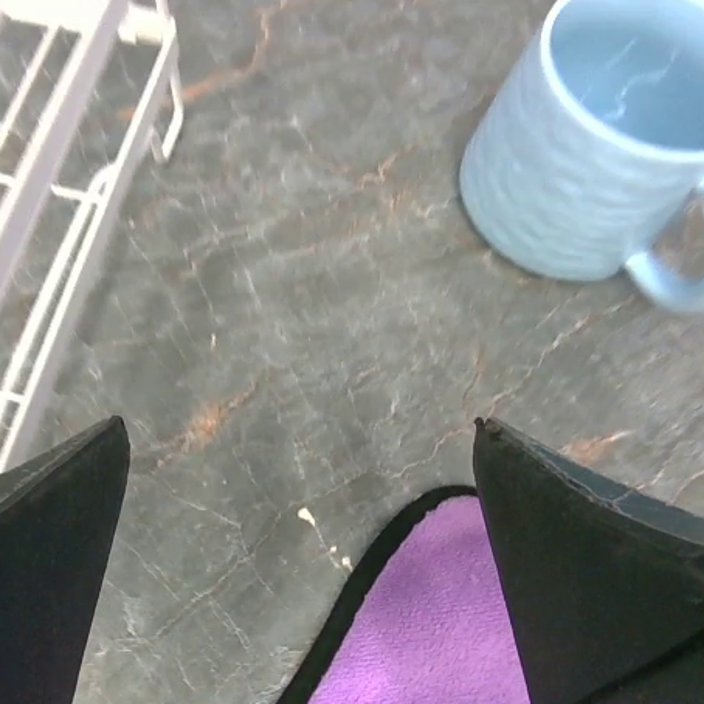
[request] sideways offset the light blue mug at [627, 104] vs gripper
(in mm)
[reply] 157 mm right.
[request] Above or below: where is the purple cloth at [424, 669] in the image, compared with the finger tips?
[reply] Below.
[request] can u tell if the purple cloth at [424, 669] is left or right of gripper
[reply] Right.
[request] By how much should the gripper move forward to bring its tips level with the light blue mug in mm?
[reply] Around 197 mm.
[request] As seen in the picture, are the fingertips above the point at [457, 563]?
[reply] Yes.
